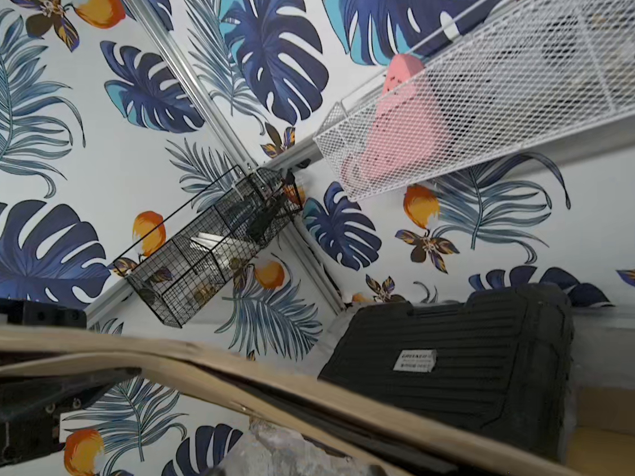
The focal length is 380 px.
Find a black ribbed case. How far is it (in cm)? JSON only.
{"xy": [446, 362], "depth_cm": 53.1}
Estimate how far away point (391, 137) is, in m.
0.46
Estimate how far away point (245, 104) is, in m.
0.79
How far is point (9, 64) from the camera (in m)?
0.68
